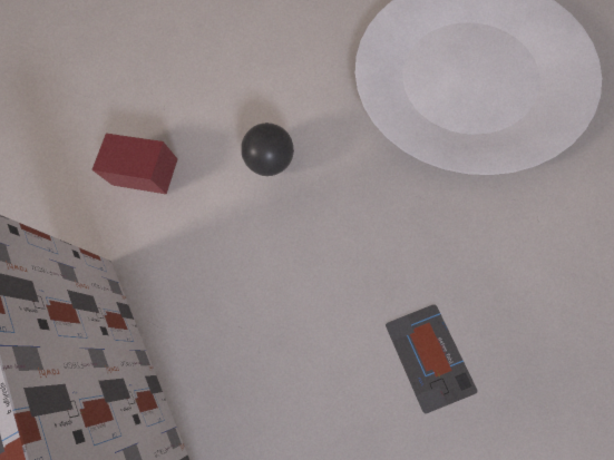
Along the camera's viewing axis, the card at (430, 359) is 0.402 meters out.
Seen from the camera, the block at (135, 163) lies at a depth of 0.440 meters.
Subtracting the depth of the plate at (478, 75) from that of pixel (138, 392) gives -0.115 meters.
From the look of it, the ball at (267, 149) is 0.420 meters from the camera.
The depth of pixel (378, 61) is 0.487 meters.
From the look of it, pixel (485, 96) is 0.473 meters from the camera.
